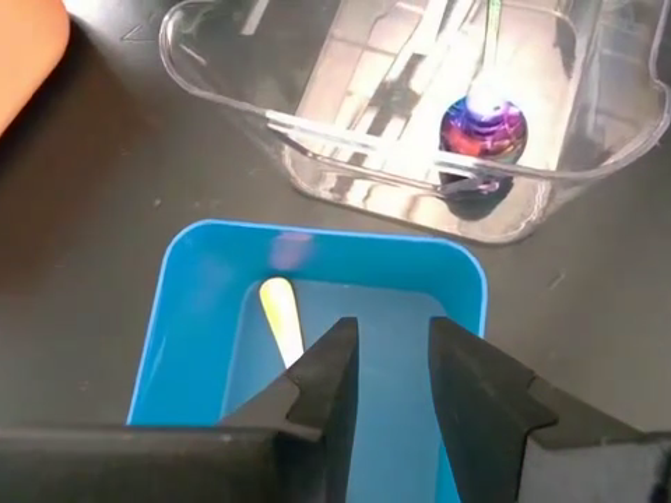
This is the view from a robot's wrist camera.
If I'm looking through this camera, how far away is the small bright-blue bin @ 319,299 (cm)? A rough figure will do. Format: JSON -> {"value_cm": 24}
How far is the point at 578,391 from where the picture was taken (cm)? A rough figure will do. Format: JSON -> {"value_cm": 21}
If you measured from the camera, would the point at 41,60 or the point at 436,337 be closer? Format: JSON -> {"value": "point at 436,337"}
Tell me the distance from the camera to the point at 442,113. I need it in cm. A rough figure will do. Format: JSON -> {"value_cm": 26}
